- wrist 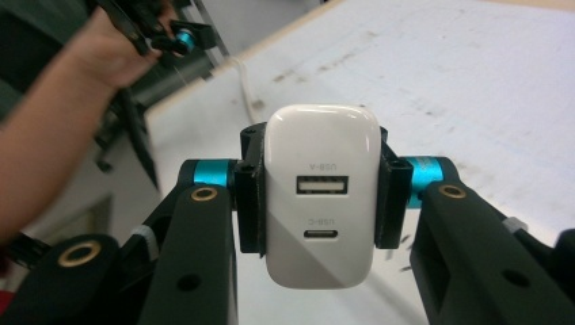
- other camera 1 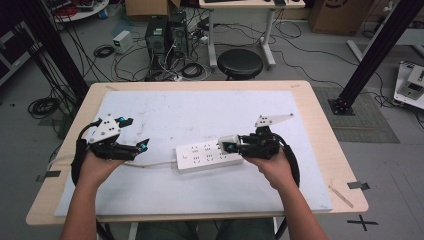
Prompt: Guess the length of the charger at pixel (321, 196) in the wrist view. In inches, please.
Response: 2.3 inches

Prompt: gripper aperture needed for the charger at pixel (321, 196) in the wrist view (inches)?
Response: 1.3 inches

